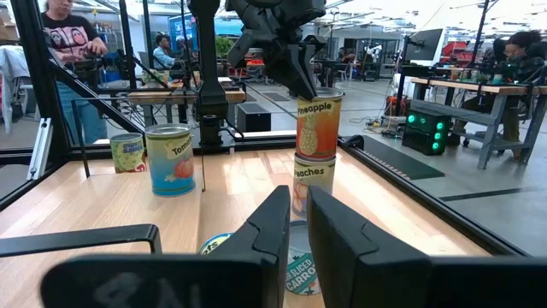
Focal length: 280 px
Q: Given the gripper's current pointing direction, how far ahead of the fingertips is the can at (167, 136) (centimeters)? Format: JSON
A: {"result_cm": 28.6}
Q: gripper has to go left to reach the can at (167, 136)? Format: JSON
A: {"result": true}
